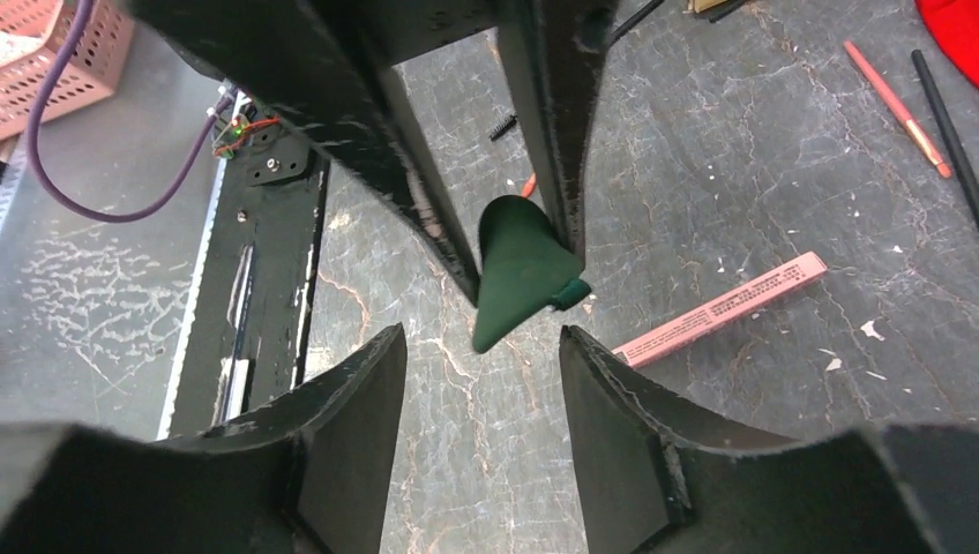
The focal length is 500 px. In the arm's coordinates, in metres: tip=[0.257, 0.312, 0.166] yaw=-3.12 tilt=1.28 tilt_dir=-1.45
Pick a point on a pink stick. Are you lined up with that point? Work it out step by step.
Pink stick: pixel (722, 309)
Going straight down, the gripper lands at: (573, 403)
Offset right in the image ≈ 0.084 m
Offset up in the image ≈ 0.040 m
Image right, in the arm's axes = (cos(yaw), sin(yaw)) = (cos(-3.12), sin(-3.12)) = (-1.000, -0.022)
Image up, in the arm's axes = (-sin(yaw), cos(yaw)) = (0.022, -1.000)
Move = offset right · image right + offset up · image up = 0.084 · (-1.000, -0.022) + 0.040 · (0.022, -1.000) = (-0.083, -0.042) m
New position = tip + move = (0.257, 0.312) + (-0.083, -0.042) = (0.174, 0.270) m
Length of the move = √((-0.083)² + (-0.042)²) = 0.093 m
Lined up (within 0.02 m)? 0.093 ≥ 0.02, so no
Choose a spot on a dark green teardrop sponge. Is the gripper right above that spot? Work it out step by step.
Dark green teardrop sponge: pixel (520, 271)
Going straight down, the gripper lands at: (573, 403)
Offset right in the image ≈ 0.017 m, after correcting for the viewing angle (in raw pixels, the point is left of the landing spot)
Offset up in the image ≈ 0.010 m
Image right, in the arm's axes = (cos(yaw), sin(yaw)) = (cos(-3.12), sin(-3.12)) = (-1.000, -0.022)
Image up, in the arm's axes = (-sin(yaw), cos(yaw)) = (0.022, -1.000)
Move = offset right · image right + offset up · image up = 0.017 · (-1.000, -0.022) + 0.010 · (0.022, -1.000) = (-0.017, -0.010) m
New position = tip + move = (0.257, 0.312) + (-0.017, -0.010) = (0.240, 0.302) m
Length of the move = √((-0.017)² + (-0.010)²) = 0.01972 m
Lined up (within 0.02 m)? 0.01972 < 0.02, so yes
